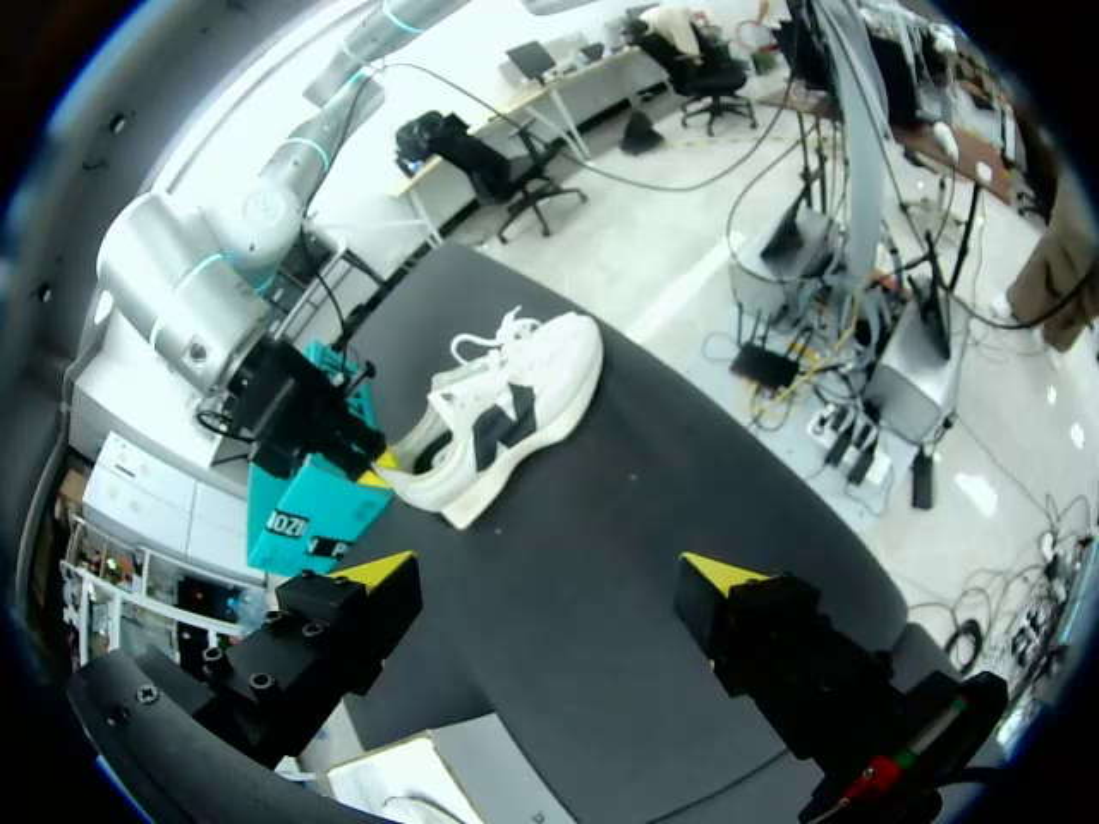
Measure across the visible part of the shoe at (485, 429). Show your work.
Real size ≈ 25.1 cm
Edge pixels: (436, 510), (555, 317)
Size in the image = √((555 - 436)² + (510 - 317)²) = 227 px
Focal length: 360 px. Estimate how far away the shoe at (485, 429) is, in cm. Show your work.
Depth = focal length × real size / size in the image = 360 × 25.1 / 227 = 39.8 cm
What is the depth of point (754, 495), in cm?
28.9
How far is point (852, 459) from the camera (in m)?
0.69
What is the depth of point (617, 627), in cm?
29.4
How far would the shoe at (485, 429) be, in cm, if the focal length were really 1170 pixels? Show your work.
Depth = focal length × real size / size in the image = 1170 × 25.1 / 227 = 129.4 cm
